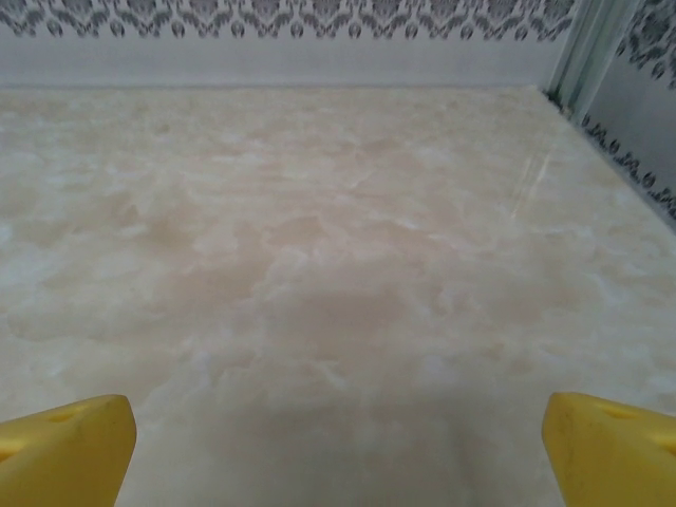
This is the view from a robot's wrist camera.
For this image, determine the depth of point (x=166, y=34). approximately 414 mm
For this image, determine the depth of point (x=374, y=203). approximately 290 mm
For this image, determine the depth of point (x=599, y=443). approximately 76 mm
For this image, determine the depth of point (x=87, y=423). approximately 78 mm
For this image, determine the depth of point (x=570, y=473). approximately 85 mm
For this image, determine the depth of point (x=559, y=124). approximately 386 mm
